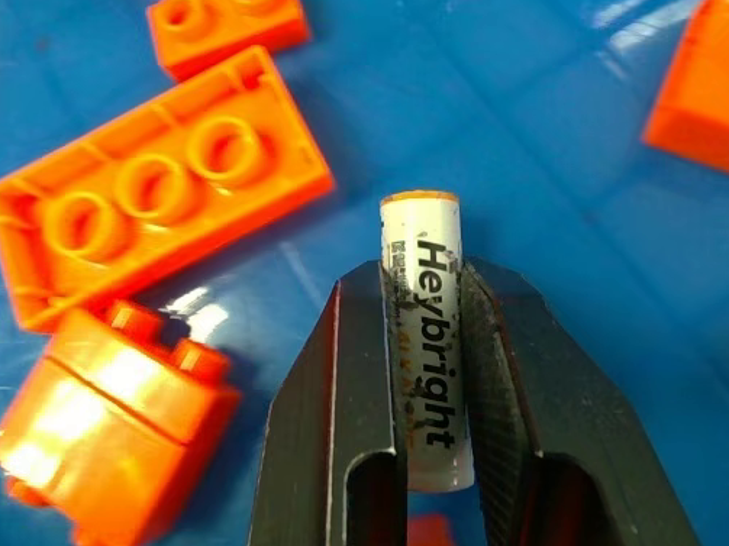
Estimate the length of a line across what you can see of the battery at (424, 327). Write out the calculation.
Real span ≈ 4.9 cm
Edges: (417, 191), (434, 491)
Apparent span = sqrt((434 - 417)^2 + (491 - 191)^2) = 300 px
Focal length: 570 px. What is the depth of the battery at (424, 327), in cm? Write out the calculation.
Distance from the camera = focal length * real span / apparent span = 570 * 4.9 / 300 = 9.3 cm
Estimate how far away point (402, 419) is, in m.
0.063
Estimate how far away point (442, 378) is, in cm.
9.0
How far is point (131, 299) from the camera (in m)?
0.119
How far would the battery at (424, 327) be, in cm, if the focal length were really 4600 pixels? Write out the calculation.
Distance from the camera = focal length * real span / apparent span = 4600 * 4.9 / 300 = 75.1 cm
